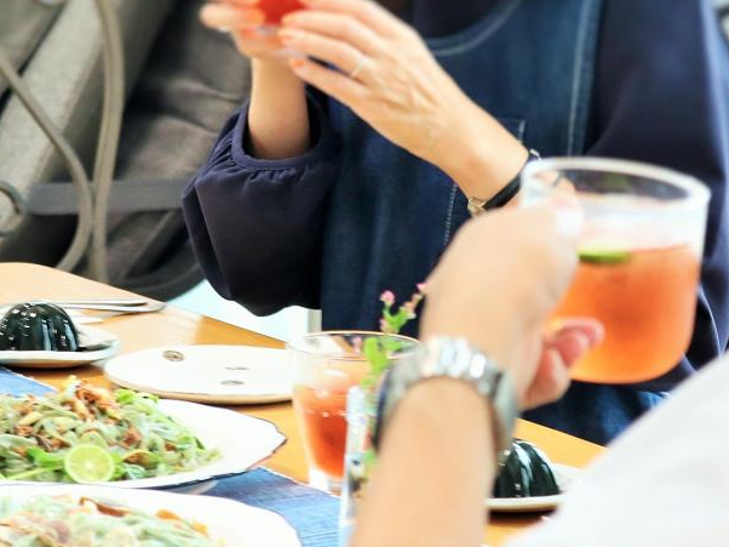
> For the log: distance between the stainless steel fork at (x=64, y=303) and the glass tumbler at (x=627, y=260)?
103.9 cm
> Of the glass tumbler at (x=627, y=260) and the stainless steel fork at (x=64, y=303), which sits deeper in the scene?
the stainless steel fork
